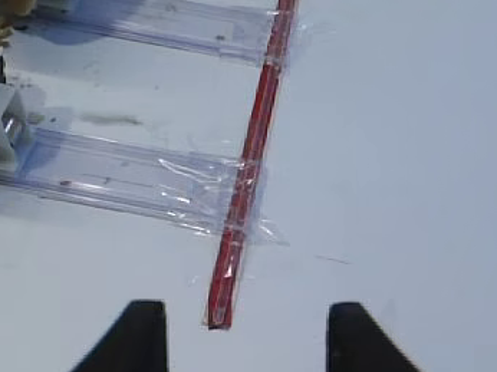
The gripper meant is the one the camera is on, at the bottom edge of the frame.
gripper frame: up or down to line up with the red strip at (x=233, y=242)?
down
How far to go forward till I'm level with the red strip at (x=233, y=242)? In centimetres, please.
18.7
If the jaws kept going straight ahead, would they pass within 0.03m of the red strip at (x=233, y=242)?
No
